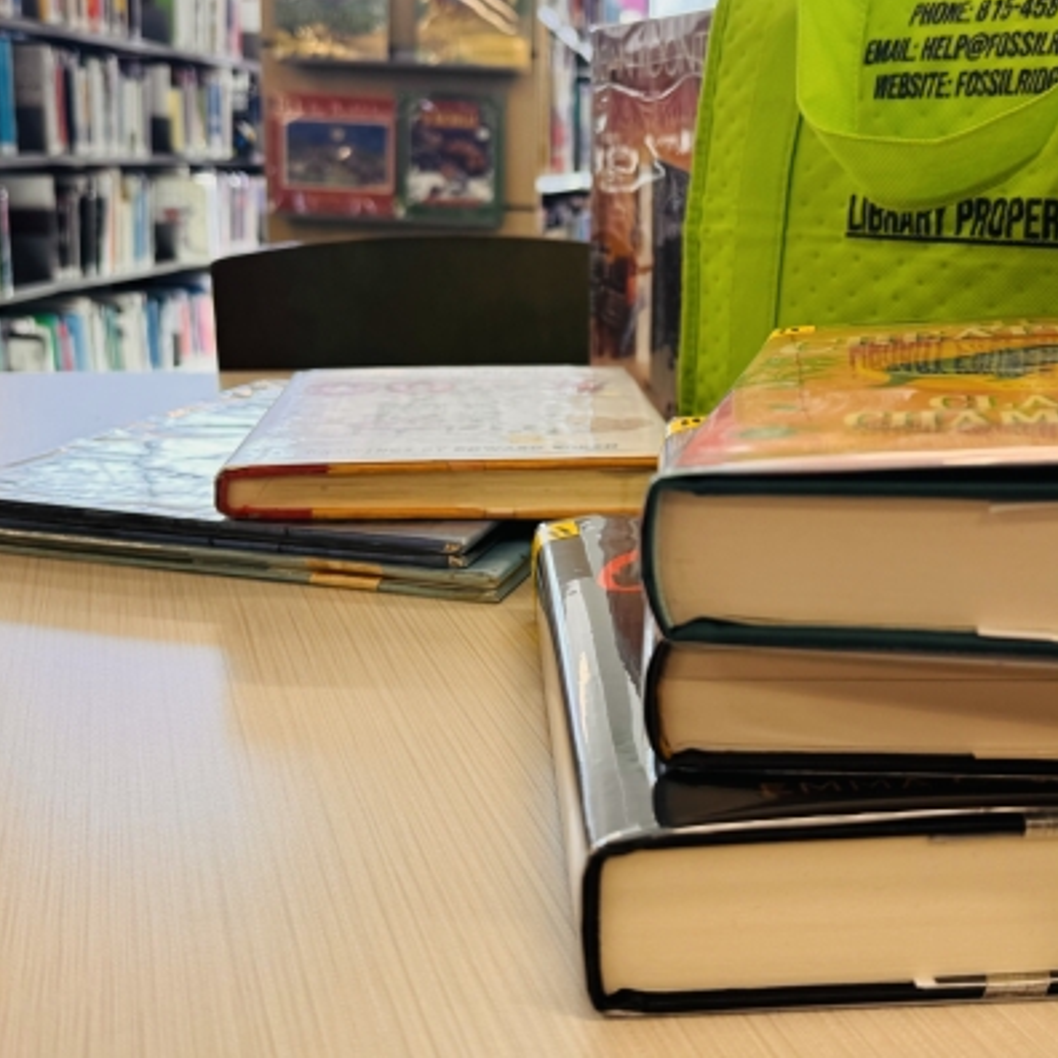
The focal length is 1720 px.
Operator: The black chair vs the bookshelf @ (36, 28), which is nearer the lens?
Robot: black chair
